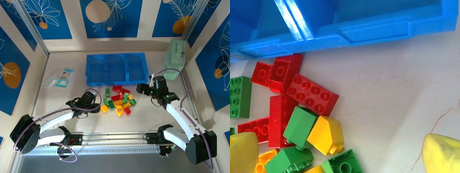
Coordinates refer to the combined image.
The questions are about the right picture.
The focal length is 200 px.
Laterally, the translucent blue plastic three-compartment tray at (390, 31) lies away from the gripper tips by 5 cm right.
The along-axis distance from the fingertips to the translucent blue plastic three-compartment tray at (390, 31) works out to 13 cm.
